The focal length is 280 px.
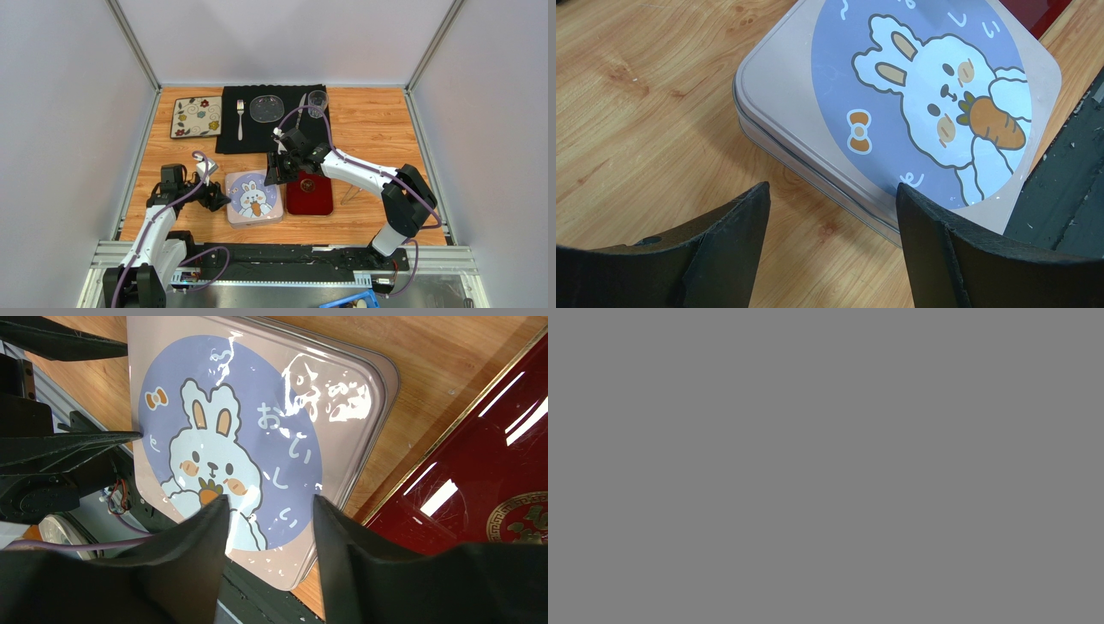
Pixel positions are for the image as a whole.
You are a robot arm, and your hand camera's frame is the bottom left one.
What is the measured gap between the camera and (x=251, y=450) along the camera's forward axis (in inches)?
7.20

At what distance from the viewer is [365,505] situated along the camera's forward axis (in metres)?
0.219

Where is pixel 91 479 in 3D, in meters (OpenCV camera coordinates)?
(-0.238, 0.015, 0.364)

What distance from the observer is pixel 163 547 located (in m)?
0.079

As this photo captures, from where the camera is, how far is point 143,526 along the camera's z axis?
0.432 m

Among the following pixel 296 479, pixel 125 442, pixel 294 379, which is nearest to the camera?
pixel 294 379

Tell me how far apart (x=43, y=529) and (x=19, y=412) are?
550mm

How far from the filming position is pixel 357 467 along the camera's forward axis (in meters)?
0.152

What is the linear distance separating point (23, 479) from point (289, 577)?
0.299 metres

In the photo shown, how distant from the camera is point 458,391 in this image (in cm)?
16.0

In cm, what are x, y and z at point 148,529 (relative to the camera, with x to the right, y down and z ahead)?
(-18.8, 9.5, 42.5)

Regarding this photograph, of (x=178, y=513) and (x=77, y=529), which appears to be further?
(x=77, y=529)

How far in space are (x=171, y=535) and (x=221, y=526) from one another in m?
0.035

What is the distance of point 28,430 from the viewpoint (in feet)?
0.706

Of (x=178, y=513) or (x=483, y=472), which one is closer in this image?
(x=483, y=472)

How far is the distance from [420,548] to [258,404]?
15.9 centimetres

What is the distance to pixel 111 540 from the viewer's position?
1.781 feet
